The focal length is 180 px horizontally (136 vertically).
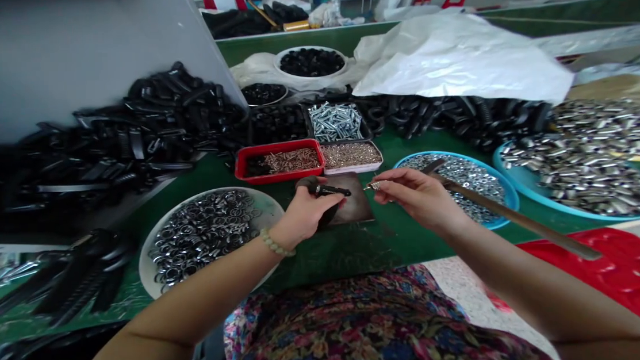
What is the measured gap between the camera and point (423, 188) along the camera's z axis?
0.235 metres

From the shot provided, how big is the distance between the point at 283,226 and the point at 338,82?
0.659 meters

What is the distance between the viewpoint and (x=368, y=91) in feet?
1.566

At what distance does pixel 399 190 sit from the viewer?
0.227 metres

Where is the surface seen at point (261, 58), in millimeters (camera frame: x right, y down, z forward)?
(-214, -589, 596)

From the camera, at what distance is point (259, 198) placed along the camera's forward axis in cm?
40.8

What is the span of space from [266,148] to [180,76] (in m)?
0.363

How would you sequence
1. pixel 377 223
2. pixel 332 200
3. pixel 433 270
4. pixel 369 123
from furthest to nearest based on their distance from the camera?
1. pixel 433 270
2. pixel 369 123
3. pixel 377 223
4. pixel 332 200

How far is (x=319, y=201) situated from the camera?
26.2 cm

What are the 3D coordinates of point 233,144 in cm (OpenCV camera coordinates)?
(-24.0, -12.8, 46.8)

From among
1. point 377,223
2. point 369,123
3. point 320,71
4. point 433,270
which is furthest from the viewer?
point 433,270

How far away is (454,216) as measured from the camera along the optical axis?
0.219 meters

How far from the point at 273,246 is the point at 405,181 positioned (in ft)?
0.693

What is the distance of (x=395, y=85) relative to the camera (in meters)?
0.416

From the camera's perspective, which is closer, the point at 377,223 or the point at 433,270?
the point at 377,223

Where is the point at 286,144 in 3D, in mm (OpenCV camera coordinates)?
(-84, -116, 432)

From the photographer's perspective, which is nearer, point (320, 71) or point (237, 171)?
point (237, 171)

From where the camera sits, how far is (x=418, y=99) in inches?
18.54

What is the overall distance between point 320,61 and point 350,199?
0.693 meters

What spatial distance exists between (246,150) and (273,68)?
46.7 centimetres

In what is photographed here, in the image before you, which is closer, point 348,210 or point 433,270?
point 348,210

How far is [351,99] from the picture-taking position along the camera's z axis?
578mm

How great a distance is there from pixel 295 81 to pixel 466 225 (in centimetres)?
68.9
